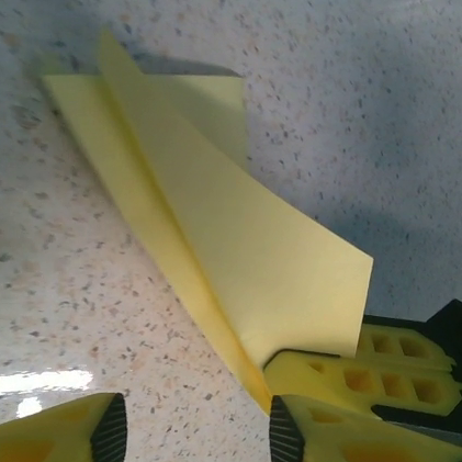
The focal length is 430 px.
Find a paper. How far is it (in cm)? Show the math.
Location: (263, 278)
Endpoints: (101, 43), (328, 351)
Size in pixels = √((328 - 101)² + (351 - 43)²) = 383 px
Physical size ≈ 12.5 cm
Depth = focal length · physical size / size in pixels = 430 · 12.5 / 383 = 14.0 cm
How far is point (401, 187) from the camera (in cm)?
26.3
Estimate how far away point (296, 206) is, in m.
0.201
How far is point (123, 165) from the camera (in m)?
0.130
